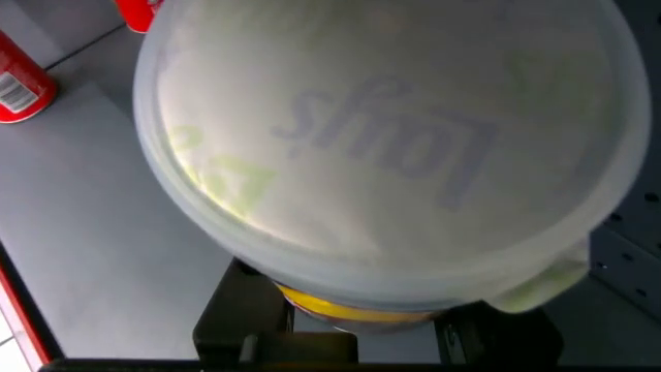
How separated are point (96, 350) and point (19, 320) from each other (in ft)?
0.221

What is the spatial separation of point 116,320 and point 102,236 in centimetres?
7.1

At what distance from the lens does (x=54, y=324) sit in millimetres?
237

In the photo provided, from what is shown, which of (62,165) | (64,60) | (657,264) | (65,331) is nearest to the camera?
(657,264)

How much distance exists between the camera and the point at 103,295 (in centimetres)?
24.6

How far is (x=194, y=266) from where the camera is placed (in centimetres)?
25.4

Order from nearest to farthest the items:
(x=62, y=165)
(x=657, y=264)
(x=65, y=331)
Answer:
1. (x=657, y=264)
2. (x=65, y=331)
3. (x=62, y=165)

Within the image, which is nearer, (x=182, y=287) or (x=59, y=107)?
(x=182, y=287)

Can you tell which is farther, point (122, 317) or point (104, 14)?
point (104, 14)

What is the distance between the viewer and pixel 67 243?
267mm

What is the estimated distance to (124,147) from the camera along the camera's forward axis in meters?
0.311

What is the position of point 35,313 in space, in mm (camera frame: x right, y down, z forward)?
(-208, 89, 242)

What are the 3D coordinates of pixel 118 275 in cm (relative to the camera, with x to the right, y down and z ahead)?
(-15.7, 6.5, 25.3)

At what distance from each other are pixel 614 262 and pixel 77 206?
40.0 cm

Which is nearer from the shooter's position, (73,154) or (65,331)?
(65,331)

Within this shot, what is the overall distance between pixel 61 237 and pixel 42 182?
63 mm

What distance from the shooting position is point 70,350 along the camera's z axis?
0.229 metres

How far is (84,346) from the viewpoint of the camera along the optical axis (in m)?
0.229

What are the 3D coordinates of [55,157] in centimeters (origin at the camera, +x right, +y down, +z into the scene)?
(-24.9, -2.8, 30.8)

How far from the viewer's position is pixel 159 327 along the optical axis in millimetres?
234

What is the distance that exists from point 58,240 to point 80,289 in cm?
5.0

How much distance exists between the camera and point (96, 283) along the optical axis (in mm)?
250
